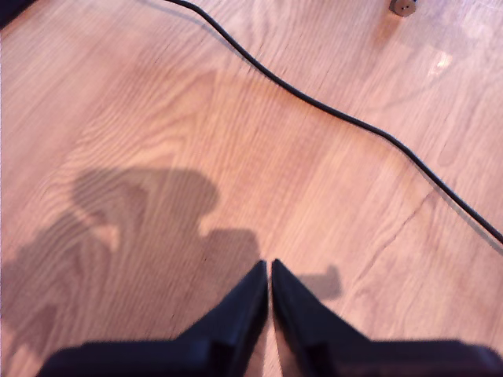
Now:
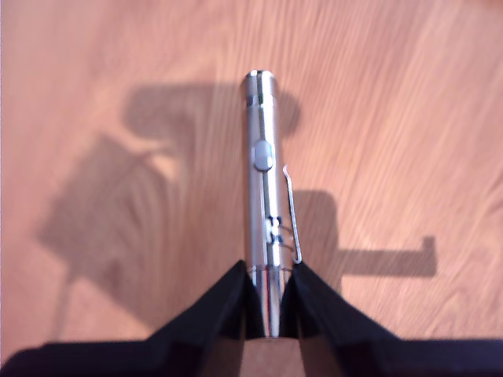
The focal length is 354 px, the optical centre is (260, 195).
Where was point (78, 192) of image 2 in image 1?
[29, 238]
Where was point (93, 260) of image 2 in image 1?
[28, 302]
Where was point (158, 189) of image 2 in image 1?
[104, 245]
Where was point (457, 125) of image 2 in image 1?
[344, 226]
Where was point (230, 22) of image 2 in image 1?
[190, 126]
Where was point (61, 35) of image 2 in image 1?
[48, 109]
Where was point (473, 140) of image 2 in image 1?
[354, 239]
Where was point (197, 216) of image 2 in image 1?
[134, 272]
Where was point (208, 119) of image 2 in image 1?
[159, 194]
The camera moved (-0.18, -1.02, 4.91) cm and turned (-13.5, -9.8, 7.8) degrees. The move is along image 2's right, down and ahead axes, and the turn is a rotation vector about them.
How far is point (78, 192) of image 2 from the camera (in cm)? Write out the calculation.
Same point in image 1: (29, 238)
Lens distortion: small
Without the rotation = (29, 238) rotated by (13.5, 9.8, -7.8) degrees = (111, 178)
Shift in x = 111 − 78 = 33 px
Pixels from centre = 111 − 260 = -149 px
Depth = (focal length × move right − pixels from centre × move ahead) / shift = (354 × (-0.18) − (-149) × 4.91) / 33 = (-63.72 − (-731.59)) / 33 = 667.87 / 33 = 20.2 cm
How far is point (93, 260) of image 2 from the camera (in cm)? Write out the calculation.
Same point in image 1: (28, 302)
Lens distortion: small
Without the rotation = (28, 302) rotated by (13.5, 9.8, -7.8) degrees = (124, 233)
Shift in x = 124 − 93 = 31 px
Pixels from centre = 124 − 260 = -136 px
Depth = (focal length × move right − pixels from centre × move ahead) / shift = (354 × (-0.18) − (-136) × 4.91) / 31 = (-63.72 − (-667.76)) / 31 = 604.04 / 31 = 19.5 cm
